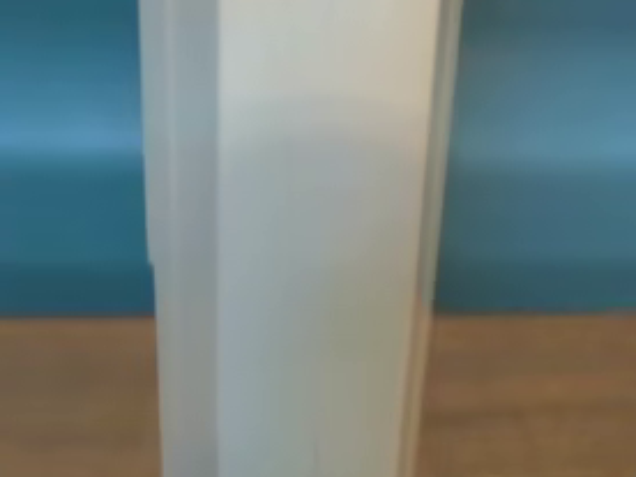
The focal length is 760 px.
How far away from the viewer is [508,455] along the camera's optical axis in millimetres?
351

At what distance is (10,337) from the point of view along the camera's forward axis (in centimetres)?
40.4

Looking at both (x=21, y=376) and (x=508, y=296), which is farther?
(x=21, y=376)

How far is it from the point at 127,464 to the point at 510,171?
29.1cm

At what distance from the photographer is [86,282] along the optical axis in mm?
84

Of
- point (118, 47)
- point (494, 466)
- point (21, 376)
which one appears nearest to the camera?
point (118, 47)

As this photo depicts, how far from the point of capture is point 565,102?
0.278 ft

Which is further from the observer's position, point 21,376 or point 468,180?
point 21,376

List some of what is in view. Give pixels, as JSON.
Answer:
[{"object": "bar", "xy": [307, 256]}]

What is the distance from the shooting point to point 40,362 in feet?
1.272

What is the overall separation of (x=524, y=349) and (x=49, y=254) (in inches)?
14.54

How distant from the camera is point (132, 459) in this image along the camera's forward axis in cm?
33.7

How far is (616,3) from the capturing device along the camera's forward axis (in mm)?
82

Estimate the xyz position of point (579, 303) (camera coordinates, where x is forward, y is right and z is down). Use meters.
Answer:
(0.096, 0.033, 0.008)

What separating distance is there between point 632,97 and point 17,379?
14.07 inches

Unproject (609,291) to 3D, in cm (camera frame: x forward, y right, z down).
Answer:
(9.5, 3.7, 0.7)

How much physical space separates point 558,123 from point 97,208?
2.03 inches

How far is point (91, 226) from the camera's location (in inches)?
3.20
